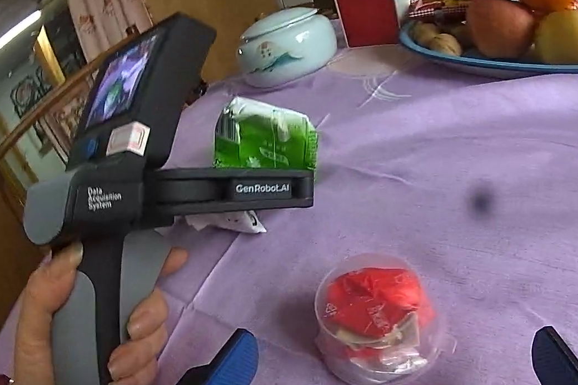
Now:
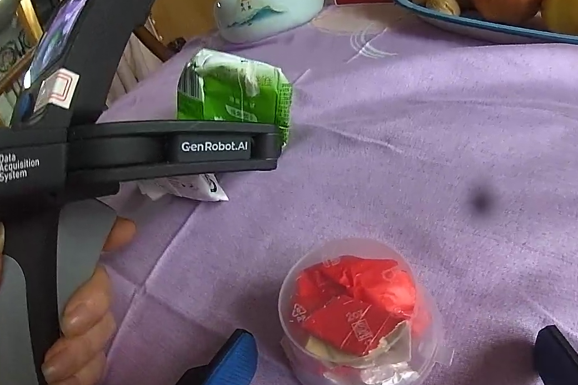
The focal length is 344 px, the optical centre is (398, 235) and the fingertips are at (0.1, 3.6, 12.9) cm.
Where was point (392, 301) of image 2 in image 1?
[403, 299]
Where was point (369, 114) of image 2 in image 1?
[382, 153]
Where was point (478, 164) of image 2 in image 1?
[476, 190]
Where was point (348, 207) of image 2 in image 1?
[368, 232]
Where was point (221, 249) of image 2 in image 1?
[261, 270]
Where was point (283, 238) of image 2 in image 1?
[314, 260]
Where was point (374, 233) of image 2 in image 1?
[390, 252]
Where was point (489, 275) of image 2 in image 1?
[485, 281]
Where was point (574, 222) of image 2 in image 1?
[558, 233]
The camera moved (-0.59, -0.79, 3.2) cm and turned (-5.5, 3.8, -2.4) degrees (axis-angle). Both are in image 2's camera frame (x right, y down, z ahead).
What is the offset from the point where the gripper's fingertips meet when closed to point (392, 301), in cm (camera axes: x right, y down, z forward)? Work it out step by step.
Match in image 1: (403, 299)
Lens distortion: small
With the camera's turn undone = (403, 299) rotated by (5.5, -3.8, 2.4) degrees = (378, 265)
Shift in y = 265 - 301 = -36 px
Pixels from centre = 265 - 235 = 30 px
Depth = (focal length * move down - pixels from centre * move ahead) / shift = (344 * (-0.79) - 30 * 3.2) / (-36) = (-271.76 - 96) / (-36) = -367.76 / (-36) = 10.2 cm
Right of the camera = (x - centre x) * depth / focal length = (392 - 398) * 10.2 / 344 = -0.2 cm
Down from the camera = (y - centre y) * depth / focal length = (301 - 235) * 10.2 / 344 = 2.0 cm
Offset = (right, down, depth) - fingertips = (-0.2, 2.0, 10.2) - (0.1, 3.6, 12.9) = (-0.3, -1.6, -2.7) cm
Between the fingers? no
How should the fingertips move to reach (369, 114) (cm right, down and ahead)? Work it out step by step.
Match in image 1: (382, 153)
Lens distortion: small
With the camera's turn undone = (382, 153) rotated by (5.5, -3.8, 2.4) degrees = (363, 116)
Shift in x = 363 - 369 = -6 px, too small to triangulate
Estimated depth ~ 20.7 cm
Right of the camera ~ -1.8 cm
Down from the camera ~ -7.6 cm
Offset = (right, down, depth) - fingertips = (-1.8, -7.6, 20.7) - (0.1, 3.6, 12.9) = (-1.9, -11.2, 7.8) cm
Between the fingers? no
